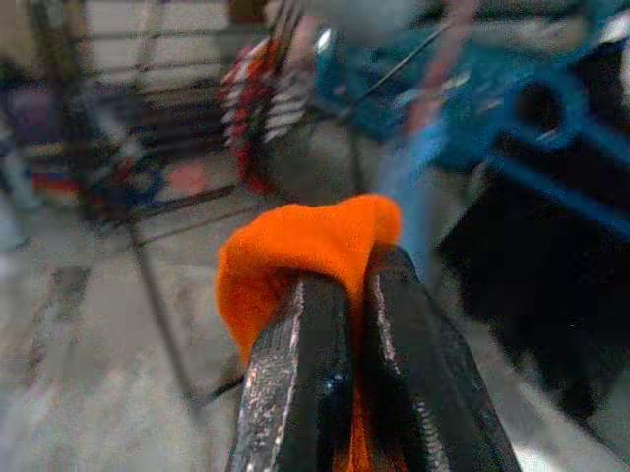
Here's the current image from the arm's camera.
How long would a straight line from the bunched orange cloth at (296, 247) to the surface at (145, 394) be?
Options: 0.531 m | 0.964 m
0.964 m
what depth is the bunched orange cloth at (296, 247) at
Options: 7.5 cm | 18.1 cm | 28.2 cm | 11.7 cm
7.5 cm
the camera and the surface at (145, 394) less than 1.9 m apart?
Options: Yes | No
Yes
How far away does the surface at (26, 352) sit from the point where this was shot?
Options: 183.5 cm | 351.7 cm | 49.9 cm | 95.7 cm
95.7 cm
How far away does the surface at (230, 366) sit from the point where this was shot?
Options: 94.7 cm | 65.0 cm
94.7 cm
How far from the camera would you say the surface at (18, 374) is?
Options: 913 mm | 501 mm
913 mm
